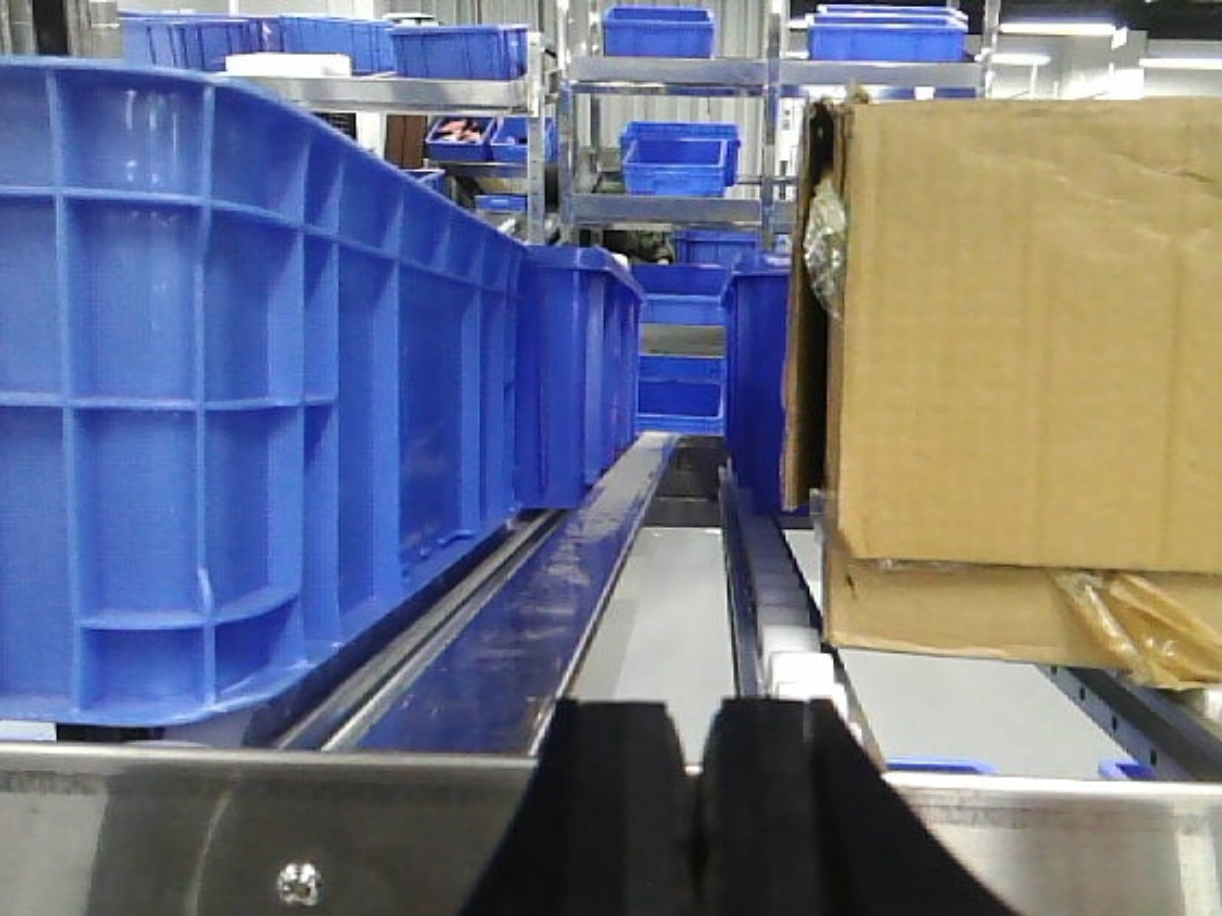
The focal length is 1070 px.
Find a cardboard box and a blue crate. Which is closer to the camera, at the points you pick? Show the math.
Cardboard box: at (1105, 324), depth ≈ 35.8 cm
Blue crate: at (237, 391), depth ≈ 28.4 cm
Depths: 28.4 < 35.8
Answer: blue crate
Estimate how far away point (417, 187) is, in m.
0.407
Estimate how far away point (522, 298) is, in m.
0.675
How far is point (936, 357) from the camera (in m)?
0.366
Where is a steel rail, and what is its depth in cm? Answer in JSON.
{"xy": [259, 888], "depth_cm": 22.3}
